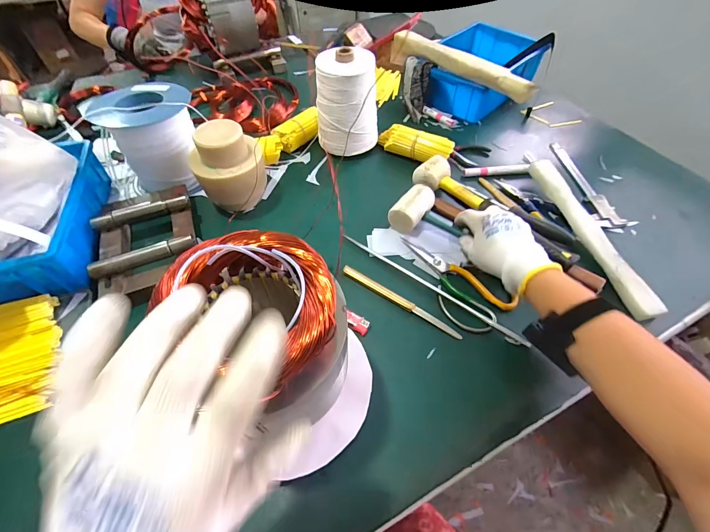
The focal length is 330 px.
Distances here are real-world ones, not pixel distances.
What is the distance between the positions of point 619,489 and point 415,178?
1106 mm

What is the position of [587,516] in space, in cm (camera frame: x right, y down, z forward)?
(66.2, 71.3, 93.4)

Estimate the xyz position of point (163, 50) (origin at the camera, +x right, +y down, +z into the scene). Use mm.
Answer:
(-539, -605, 923)

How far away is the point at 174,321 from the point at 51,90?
1.02 meters

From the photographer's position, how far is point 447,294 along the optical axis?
45.5 centimetres

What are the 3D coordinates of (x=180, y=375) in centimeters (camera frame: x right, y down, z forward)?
(-8.0, 5.0, 15.1)

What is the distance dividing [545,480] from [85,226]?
1287mm

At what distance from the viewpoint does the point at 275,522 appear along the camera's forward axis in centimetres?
32.1

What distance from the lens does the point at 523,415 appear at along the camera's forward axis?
14.92 inches

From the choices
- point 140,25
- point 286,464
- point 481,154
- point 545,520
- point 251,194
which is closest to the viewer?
point 286,464

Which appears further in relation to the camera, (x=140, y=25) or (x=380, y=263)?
(x=140, y=25)

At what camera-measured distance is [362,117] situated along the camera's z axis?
1.987 feet

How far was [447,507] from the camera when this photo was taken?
37.26 inches

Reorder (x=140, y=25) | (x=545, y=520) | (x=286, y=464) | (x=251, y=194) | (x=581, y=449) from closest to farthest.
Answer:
(x=286, y=464)
(x=251, y=194)
(x=140, y=25)
(x=545, y=520)
(x=581, y=449)

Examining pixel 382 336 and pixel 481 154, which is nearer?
pixel 382 336

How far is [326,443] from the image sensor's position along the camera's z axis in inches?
13.45

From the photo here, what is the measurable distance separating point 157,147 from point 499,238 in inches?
21.46

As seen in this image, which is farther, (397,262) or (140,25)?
(140,25)

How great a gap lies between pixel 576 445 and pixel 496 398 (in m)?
0.97

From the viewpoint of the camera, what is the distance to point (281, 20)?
234.2cm

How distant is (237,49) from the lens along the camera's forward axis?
77.3 cm

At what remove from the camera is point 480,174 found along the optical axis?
0.60 meters

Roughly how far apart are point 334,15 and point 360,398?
258.5 cm
